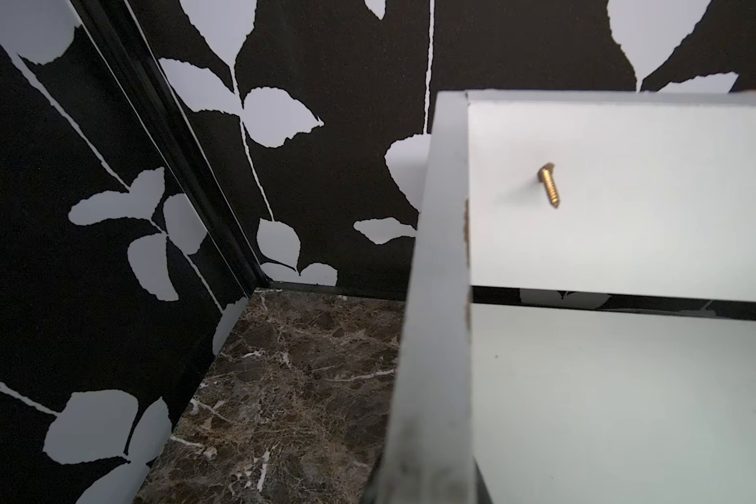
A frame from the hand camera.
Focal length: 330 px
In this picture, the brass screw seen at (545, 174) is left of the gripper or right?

right

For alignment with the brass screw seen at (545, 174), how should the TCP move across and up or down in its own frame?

right: 4.5 centimetres; up: 6.7 centimetres

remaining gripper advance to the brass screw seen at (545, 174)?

approx. 6.0 centimetres

